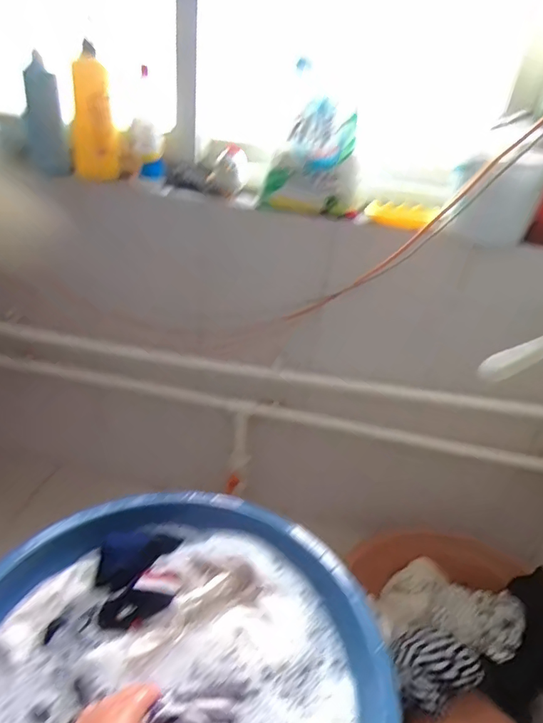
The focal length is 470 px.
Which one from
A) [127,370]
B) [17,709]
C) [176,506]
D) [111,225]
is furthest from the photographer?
[127,370]

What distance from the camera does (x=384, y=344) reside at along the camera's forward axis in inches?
37.74

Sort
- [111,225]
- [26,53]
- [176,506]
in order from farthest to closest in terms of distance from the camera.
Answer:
[111,225] > [26,53] > [176,506]

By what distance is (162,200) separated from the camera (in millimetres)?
985

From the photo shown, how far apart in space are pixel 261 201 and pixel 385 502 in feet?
2.827

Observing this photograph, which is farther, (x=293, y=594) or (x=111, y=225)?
(x=111, y=225)

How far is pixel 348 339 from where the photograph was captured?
0.956 m

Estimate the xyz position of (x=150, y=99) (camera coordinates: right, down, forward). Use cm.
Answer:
(-21.8, -47.0, 84.8)

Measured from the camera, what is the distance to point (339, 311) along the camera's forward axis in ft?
2.974

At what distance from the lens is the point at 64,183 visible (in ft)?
2.944

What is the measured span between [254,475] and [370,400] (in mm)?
351

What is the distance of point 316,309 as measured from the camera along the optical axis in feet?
2.975

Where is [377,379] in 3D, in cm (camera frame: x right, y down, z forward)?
(22.8, 3.9, 101.9)

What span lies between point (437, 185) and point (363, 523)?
890 mm

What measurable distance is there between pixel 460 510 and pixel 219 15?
1220 millimetres

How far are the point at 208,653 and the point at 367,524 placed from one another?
32.64 inches

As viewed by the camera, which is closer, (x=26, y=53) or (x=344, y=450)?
(x=26, y=53)

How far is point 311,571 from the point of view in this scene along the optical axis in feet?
2.178

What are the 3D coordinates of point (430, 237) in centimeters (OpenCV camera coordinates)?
(26.3, -20.5, 78.1)

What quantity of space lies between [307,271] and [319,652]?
0.632m

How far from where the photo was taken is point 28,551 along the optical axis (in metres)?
0.615

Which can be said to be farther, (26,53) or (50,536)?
(26,53)

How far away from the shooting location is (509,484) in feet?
3.747
